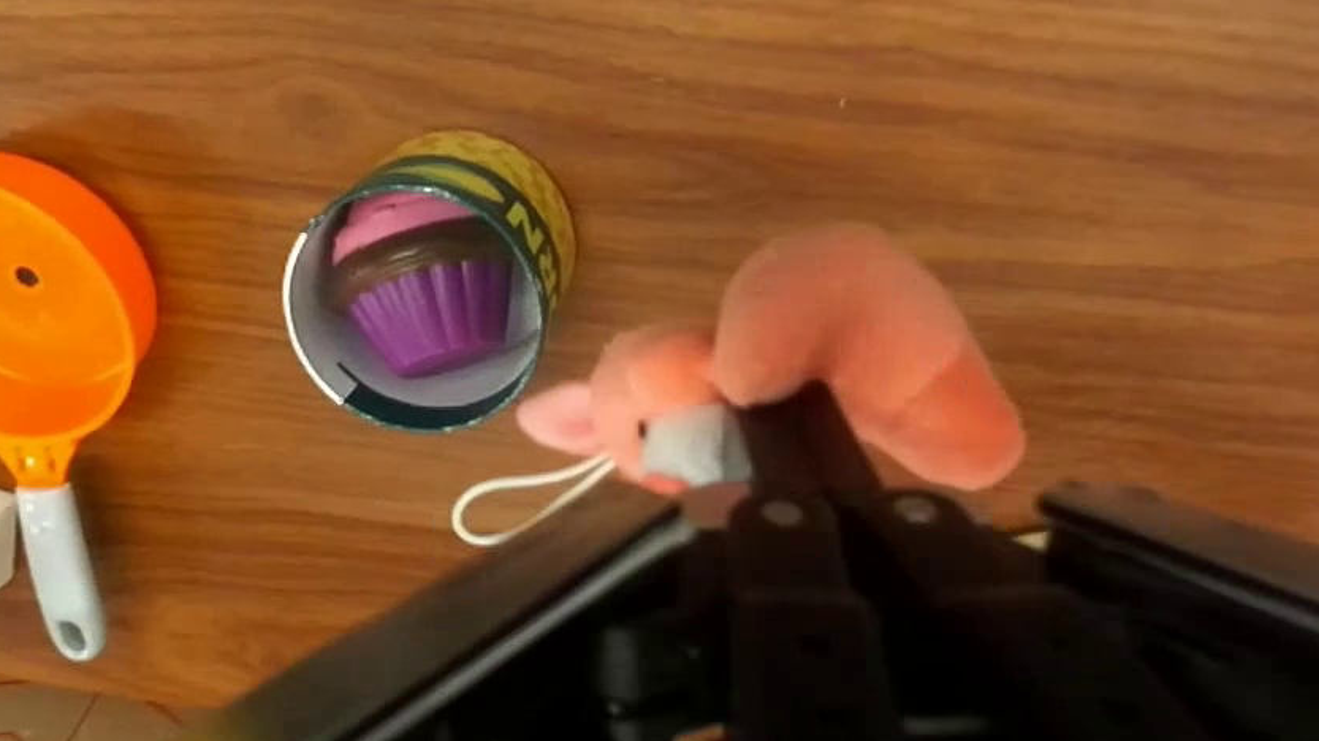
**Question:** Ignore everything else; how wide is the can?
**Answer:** 63 mm

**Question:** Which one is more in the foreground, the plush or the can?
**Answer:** the plush

